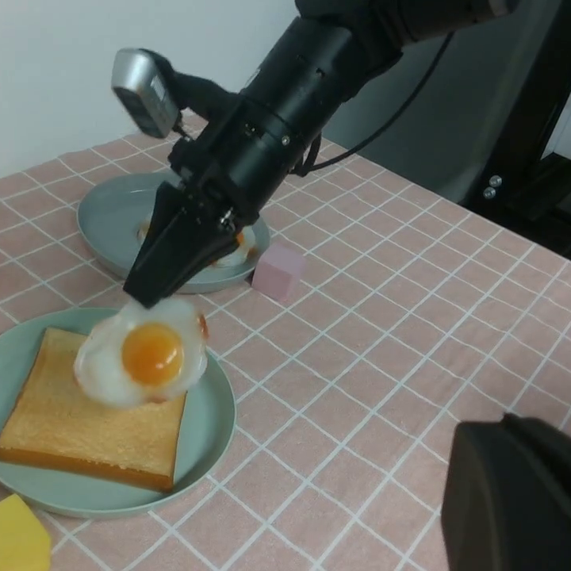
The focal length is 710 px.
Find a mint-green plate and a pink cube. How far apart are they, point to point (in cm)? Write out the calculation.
Mint-green plate: pixel (68, 494), depth ≈ 44.9 cm
Pink cube: pixel (279, 264), depth ≈ 65.5 cm
Difference across the image ≈ 21.3 cm
Depth difference = 65.5 - 44.9 = 20.6 cm
Distance = √(difference across the image² + depth difference²) = √(21.3² + 20.6²) = 29.6 cm
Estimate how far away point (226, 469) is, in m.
0.504
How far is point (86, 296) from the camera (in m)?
0.622
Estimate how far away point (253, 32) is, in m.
0.963
